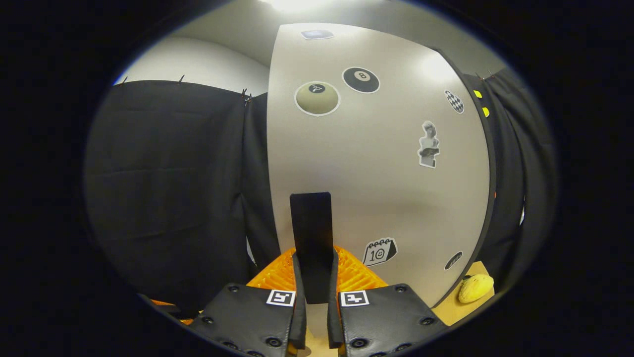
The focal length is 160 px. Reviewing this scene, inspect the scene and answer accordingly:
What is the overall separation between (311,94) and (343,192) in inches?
4.99

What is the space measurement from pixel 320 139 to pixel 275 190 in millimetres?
74

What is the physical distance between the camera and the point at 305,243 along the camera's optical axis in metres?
0.123

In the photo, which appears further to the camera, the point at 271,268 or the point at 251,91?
the point at 251,91

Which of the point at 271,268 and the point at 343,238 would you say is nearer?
the point at 271,268

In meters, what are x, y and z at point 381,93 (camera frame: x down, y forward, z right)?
(-0.120, 0.151, 0.076)

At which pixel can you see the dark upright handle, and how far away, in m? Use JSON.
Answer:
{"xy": [311, 233], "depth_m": 0.123}

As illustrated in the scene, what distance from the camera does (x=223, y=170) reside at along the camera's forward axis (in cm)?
57.9

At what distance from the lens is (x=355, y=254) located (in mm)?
158

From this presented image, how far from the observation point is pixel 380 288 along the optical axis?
64 millimetres

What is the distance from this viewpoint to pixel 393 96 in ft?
0.501

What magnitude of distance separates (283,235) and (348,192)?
84 millimetres

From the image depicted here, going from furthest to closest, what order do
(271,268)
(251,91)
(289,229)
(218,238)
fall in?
(251,91) > (218,238) > (289,229) > (271,268)

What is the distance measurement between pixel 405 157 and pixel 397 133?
0.105 ft

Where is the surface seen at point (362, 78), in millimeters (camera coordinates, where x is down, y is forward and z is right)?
(-146, 149, 56)

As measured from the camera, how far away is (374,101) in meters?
0.151

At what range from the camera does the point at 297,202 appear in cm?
12.1

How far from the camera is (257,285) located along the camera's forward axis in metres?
0.075
